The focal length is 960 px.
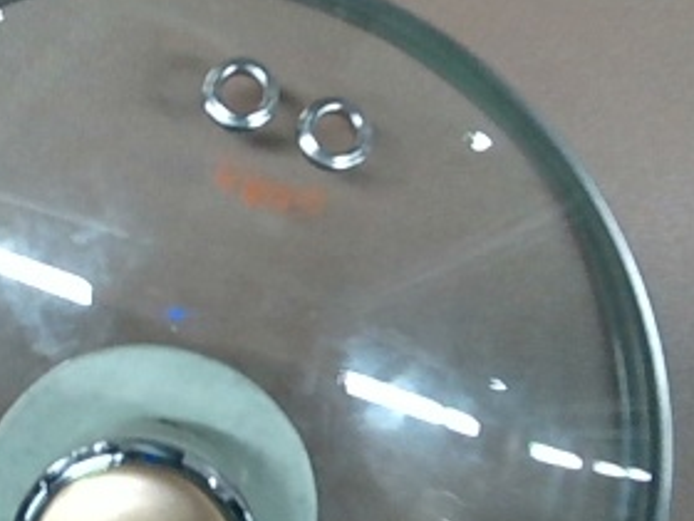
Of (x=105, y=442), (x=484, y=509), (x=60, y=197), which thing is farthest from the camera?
(x=484, y=509)

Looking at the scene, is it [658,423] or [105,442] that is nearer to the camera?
[105,442]

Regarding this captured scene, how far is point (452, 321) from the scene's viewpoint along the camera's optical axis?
232mm

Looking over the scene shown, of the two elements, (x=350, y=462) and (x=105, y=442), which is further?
(x=350, y=462)

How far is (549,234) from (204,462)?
0.341 ft

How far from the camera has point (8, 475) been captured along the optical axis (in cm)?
17.9

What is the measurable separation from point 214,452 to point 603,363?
103 millimetres

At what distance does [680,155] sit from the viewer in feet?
0.771

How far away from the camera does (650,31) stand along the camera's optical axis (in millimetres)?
231

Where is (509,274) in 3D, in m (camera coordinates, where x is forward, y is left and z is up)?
(0.232, -0.037, -0.003)

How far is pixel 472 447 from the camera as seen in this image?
0.773 ft

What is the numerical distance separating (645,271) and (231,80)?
107mm

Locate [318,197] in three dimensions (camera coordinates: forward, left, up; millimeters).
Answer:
(224, 7, 15)

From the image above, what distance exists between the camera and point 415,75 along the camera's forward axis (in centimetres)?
22.4

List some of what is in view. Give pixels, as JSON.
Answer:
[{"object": "clear lid", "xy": [454, 259]}]

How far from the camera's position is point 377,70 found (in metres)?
0.222

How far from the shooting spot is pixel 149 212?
0.717 ft

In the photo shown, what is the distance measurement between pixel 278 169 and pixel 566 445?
9.5 centimetres
